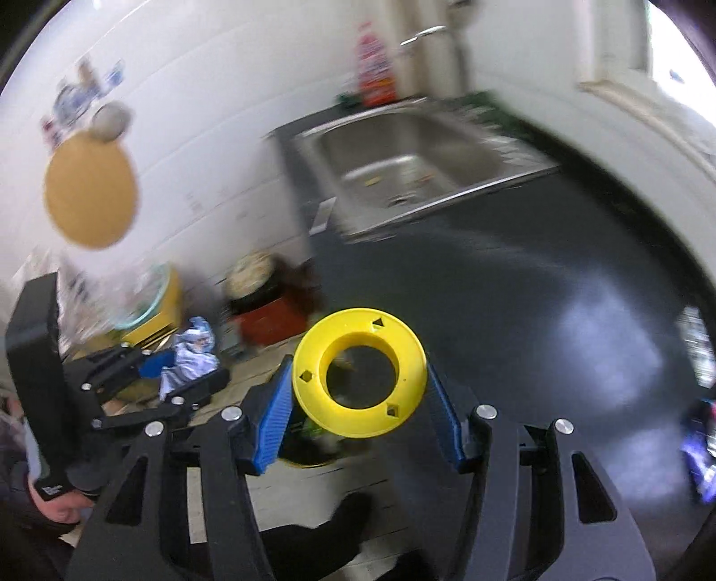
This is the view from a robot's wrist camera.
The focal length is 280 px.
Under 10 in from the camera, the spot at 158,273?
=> No
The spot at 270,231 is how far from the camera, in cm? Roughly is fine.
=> 108 cm
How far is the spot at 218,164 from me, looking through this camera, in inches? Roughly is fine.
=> 31 in
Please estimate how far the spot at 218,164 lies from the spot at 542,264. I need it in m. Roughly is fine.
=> 0.97 m
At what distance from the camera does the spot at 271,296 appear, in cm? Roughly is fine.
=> 100 cm
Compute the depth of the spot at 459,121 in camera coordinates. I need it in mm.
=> 504 mm
